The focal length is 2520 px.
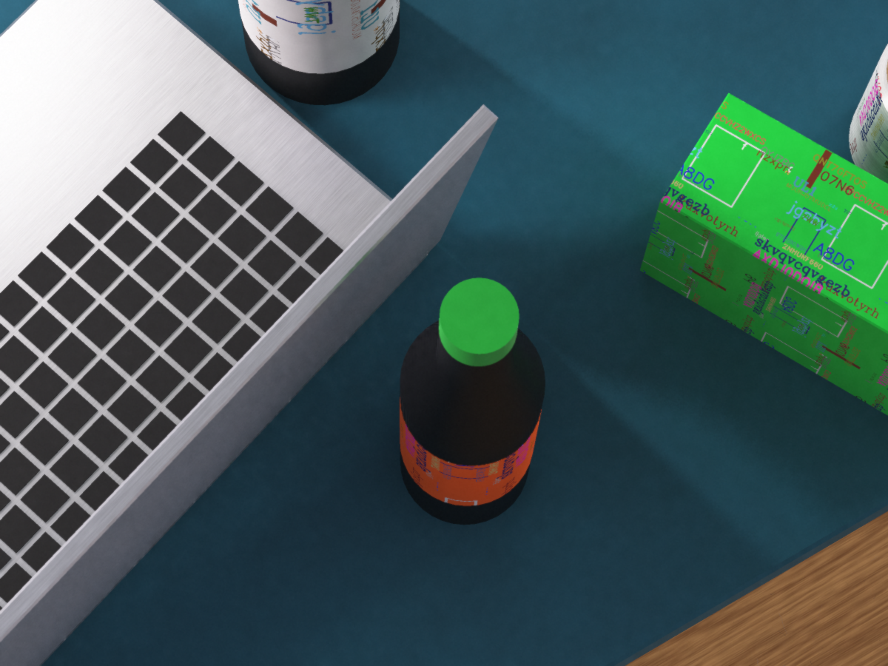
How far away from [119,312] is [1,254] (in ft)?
0.207

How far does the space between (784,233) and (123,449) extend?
31.6cm

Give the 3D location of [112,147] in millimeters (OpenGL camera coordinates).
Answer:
(-158, 88, -1197)

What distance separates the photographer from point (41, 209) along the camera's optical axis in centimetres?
118.8

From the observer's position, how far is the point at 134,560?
112.7 cm

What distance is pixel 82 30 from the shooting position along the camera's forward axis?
47.80 inches

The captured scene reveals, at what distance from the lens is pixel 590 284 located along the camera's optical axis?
47.01 inches

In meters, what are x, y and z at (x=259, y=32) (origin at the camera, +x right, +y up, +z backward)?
(-0.085, 0.139, -1.160)

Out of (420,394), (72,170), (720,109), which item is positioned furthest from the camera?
(72,170)

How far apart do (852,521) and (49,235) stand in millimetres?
398

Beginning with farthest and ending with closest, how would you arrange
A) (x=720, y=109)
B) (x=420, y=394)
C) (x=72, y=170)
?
(x=72, y=170), (x=720, y=109), (x=420, y=394)

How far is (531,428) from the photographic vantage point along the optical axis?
1.043 meters

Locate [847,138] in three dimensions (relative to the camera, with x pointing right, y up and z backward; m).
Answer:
(0.195, 0.094, -1.217)

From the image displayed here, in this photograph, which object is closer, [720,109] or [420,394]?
[420,394]

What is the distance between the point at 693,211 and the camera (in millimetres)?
1101

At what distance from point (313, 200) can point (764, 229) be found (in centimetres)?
22.2

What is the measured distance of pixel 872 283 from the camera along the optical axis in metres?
1.092

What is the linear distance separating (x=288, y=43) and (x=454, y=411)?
9.10 inches

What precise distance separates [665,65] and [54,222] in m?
0.305

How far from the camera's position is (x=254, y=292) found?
1.176 m

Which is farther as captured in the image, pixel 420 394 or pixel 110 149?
pixel 110 149

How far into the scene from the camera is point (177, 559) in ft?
3.782
